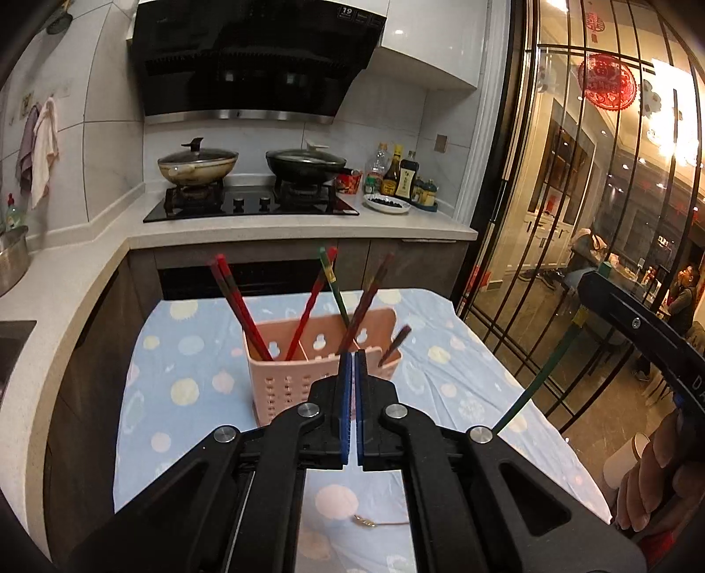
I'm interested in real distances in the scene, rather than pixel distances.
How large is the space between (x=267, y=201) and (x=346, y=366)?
2.812 feet

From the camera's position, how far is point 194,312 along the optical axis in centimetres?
45.3

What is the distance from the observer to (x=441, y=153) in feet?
4.032

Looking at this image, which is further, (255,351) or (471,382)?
(471,382)

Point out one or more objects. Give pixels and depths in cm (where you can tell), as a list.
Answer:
- pink holder (282,374): 24.6 cm
- thin gold utensil (372,524)

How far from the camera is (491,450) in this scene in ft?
0.184

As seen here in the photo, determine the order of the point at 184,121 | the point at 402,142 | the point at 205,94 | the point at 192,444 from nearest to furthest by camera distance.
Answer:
the point at 192,444 → the point at 205,94 → the point at 184,121 → the point at 402,142

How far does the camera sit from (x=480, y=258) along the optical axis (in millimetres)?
1175

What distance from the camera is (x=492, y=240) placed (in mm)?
1068

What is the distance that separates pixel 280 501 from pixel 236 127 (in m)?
1.333

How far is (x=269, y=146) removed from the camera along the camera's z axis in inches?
43.90

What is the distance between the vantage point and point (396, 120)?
1.273m

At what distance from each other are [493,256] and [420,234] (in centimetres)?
44.6

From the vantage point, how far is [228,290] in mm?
235

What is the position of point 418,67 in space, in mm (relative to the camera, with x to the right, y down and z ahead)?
(279, -935, 854)

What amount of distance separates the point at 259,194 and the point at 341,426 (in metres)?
1.091

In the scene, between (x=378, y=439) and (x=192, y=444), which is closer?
(x=378, y=439)

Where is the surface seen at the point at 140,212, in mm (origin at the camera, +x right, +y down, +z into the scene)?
(-761, -264, 724)
